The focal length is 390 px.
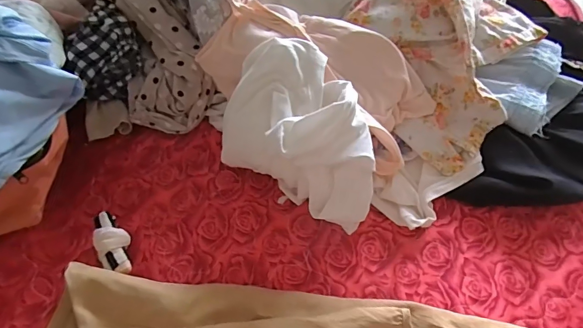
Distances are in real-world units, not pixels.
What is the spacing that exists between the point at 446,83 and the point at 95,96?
0.545 meters

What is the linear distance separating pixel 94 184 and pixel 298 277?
34.1 centimetres

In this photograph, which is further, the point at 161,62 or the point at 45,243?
the point at 161,62

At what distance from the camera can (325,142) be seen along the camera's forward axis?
47.2 centimetres

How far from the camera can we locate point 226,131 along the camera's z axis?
1.817 feet

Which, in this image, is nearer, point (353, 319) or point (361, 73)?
point (353, 319)

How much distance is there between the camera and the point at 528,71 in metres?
0.583

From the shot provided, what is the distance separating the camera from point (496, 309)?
1.553 feet

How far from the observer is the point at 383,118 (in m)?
0.541

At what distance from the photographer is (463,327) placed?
1.461ft

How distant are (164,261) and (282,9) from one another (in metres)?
0.394

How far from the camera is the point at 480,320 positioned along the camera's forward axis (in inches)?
17.58

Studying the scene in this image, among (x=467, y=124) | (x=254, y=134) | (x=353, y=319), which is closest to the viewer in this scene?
(x=353, y=319)

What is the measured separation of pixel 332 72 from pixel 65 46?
0.402 metres

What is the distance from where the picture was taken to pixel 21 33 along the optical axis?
1.755 ft

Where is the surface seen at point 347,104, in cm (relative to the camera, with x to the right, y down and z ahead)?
(6.5, -6.9, 45.2)

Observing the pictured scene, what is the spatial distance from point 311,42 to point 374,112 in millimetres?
129

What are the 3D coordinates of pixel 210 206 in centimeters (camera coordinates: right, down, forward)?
(-11.6, 6.1, 57.8)

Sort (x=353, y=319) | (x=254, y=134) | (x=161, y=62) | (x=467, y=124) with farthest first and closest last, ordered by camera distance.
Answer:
(x=161, y=62), (x=467, y=124), (x=254, y=134), (x=353, y=319)

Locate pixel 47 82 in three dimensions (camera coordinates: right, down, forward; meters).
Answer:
(-0.317, -0.106, 0.534)

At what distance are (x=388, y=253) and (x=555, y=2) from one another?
590 mm

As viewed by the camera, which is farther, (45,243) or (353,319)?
(45,243)

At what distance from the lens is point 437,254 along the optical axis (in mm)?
515
